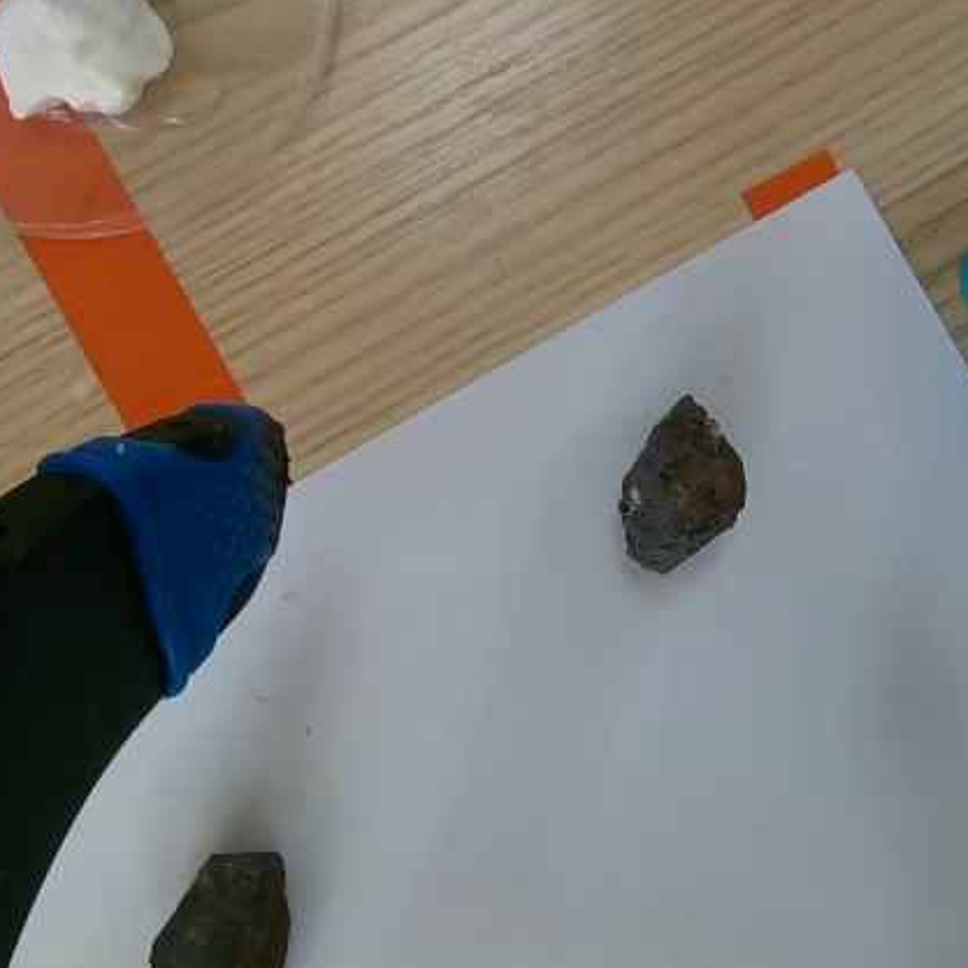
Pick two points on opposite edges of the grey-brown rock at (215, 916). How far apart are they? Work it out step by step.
Actual size ≈ 1.9 cm
Opposite edges: (170, 916), (289, 916)
Apparent size = 289 - 170 = 119 px
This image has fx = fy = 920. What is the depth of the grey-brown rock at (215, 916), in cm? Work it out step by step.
Depth = focal length * actual size / apparent size = 920 * 1.9 / 119 = 14.7 cm
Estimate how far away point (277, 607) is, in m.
0.16
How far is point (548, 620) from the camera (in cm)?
16.1
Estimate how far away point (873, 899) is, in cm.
16.2
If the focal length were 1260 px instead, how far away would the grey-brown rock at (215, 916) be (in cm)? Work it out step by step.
Depth = focal length * actual size / apparent size = 1260 * 1.9 / 119 = 20.1 cm
